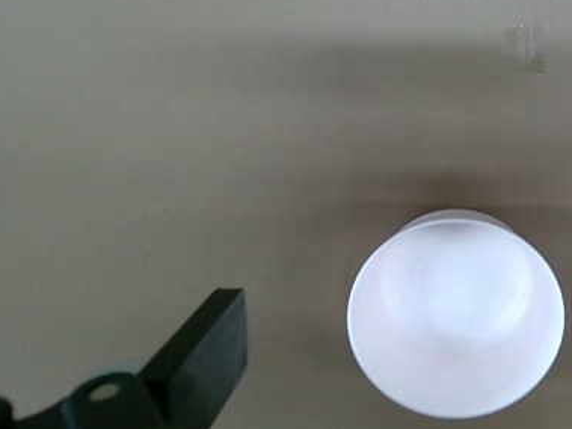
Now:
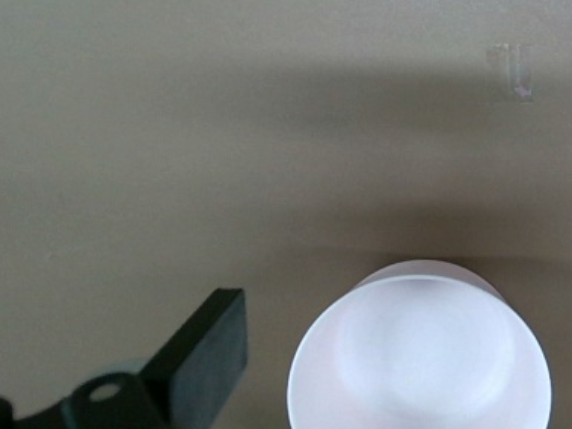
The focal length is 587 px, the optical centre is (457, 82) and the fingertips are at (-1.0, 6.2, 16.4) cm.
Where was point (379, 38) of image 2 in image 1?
[412, 22]
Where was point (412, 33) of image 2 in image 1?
[441, 17]
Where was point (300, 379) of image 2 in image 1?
[356, 311]
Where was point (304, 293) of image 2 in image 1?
[352, 239]
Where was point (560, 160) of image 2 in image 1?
[571, 124]
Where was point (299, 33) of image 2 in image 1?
[343, 19]
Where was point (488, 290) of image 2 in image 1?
[510, 233]
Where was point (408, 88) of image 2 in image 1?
[437, 64]
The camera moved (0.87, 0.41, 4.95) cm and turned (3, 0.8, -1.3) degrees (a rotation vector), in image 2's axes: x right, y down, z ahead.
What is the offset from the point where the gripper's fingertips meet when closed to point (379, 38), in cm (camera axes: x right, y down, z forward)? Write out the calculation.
Same point in image 1: (412, 22)
Lens distortion: small
Without the rotation = (412, 22) rotated by (-3, -0.8, 1.3) degrees = (405, 52)
Disparity in x = 405 - 379 = 26 px
Pixels from centre = 405 - 457 = -52 px
Depth = (focal length × move right - pixels from centre × move ahead) / disparity = (587 × 0.87 - (-52) × 4.95) / 26 = (510.69 - (-257.4)) / 26 = 768.09 / 26 = 29.5 cm
Right of the camera = (x - centre x) × depth / focal length = (379 - 457) × 29.5 / 587 = -3.9 cm
Down from the camera = (y - centre y) × depth / focal length = (38 - 82) × 29.5 / 587 = -2.2 cm
Offset = (right, down, depth) - fingertips = (-3.9, -2.2, 29.5) - (-1.0, 6.2, 16.4) = (-2.9, -8.4, 13.1) cm
Between the fingers? no
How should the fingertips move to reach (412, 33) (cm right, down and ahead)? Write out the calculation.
Same point in image 1: (441, 17)
Lens distortion: small
Without the rotation = (441, 17) rotated by (-3, -0.8, 1.3) degrees = (434, 47)
Disparity in x = 434 - 412 = 22 px
Pixels from centre = 434 - 457 = -23 px
Depth = (focal length × move right - pixels from centre × move ahead) / disparity = (587 × 0.87 - (-23) × 4.95) / 22 = (510.69 - (-113.85)) / 22 = 624.54 / 22 = 28.4 cm
Right of the camera = (x - centre x) × depth / focal length = (412 - 457) × 28.4 / 587 = -2.2 cm
Down from the camera = (y - centre y) × depth / focal length = (33 - 82) × 28.4 / 587 = -2.4 cm
Offset = (right, down, depth) - fingertips = (-2.2, -2.4, 28.4) - (-1.0, 6.2, 16.4) = (-1.2, -8.6, 12.0) cm
Between the fingers? no
